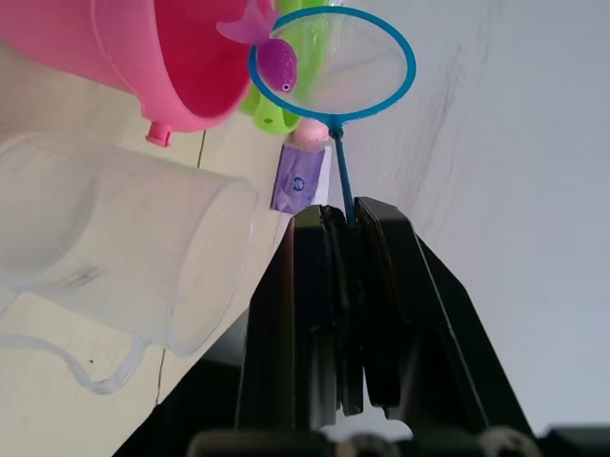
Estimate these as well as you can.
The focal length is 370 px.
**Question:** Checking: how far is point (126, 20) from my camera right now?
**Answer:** Point (126, 20) sits 11cm from the camera.

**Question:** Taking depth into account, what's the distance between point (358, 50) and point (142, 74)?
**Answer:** Taking depth into account, point (358, 50) and point (142, 74) are 10cm apart.

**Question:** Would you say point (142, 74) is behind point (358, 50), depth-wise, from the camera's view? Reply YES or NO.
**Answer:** NO

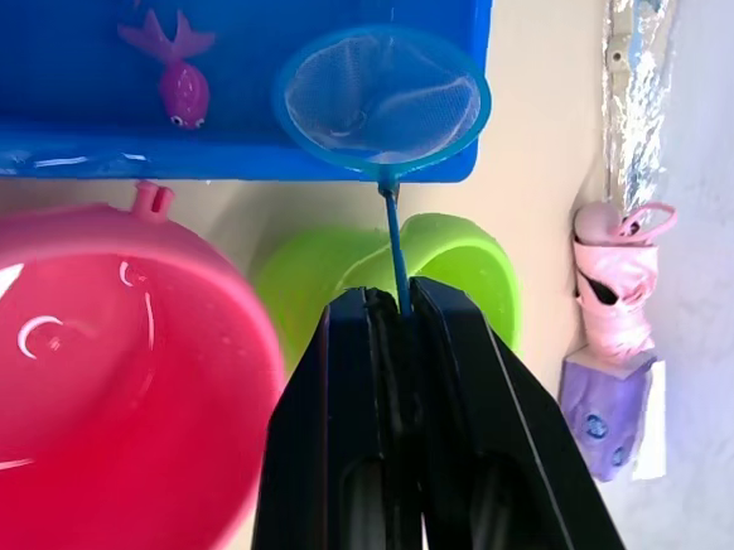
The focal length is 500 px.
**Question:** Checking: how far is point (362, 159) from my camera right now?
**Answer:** Point (362, 159) sits 15cm from the camera.

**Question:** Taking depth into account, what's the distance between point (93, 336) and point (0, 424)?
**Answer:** Taking depth into account, point (93, 336) and point (0, 424) are 4cm apart.

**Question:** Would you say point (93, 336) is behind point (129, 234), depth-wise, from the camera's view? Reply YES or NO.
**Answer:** YES

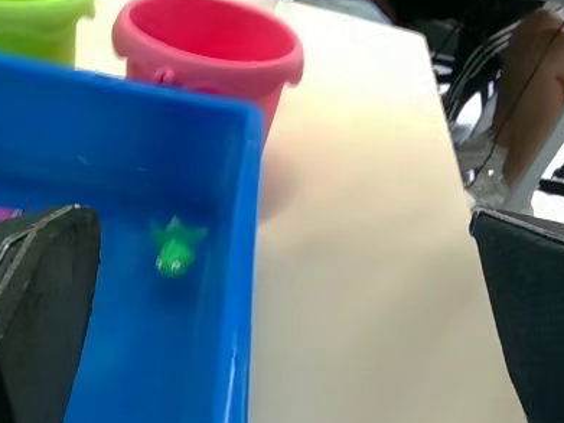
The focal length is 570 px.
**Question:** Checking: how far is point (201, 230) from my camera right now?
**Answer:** Point (201, 230) sits 31cm from the camera.

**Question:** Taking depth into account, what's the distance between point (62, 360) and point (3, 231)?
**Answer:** Taking depth into account, point (62, 360) and point (3, 231) are 2cm apart.

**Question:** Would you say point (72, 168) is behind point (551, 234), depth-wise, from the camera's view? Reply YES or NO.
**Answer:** YES

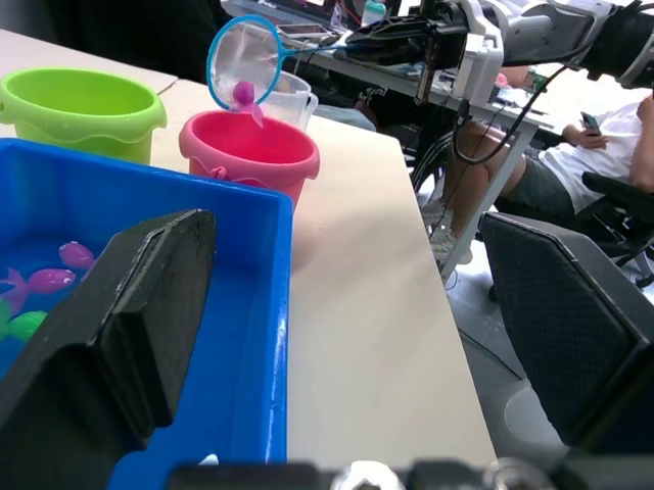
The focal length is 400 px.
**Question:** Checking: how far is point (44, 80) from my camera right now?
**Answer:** Point (44, 80) sits 33cm from the camera.

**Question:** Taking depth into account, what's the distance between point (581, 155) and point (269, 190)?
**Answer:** Taking depth into account, point (581, 155) and point (269, 190) are 138cm apart.

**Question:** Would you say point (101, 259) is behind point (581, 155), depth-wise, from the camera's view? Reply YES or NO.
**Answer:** NO

